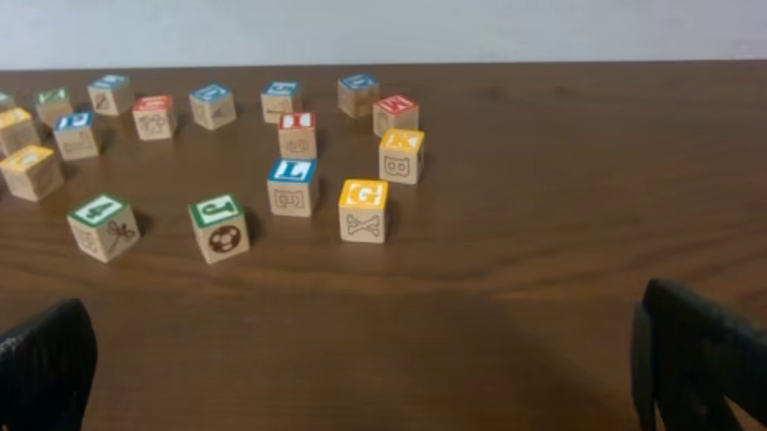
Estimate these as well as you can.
Query: Pulling the wooden cube at (101, 221) to centre it in the picture: is the leading edge its left or right side? Format: JSON
Result: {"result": "right"}
Query: To move the view from the yellow block at (363, 194) over to the wooden cube at (101, 221), should the camera pan right or left? Format: JSON
Result: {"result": "left"}
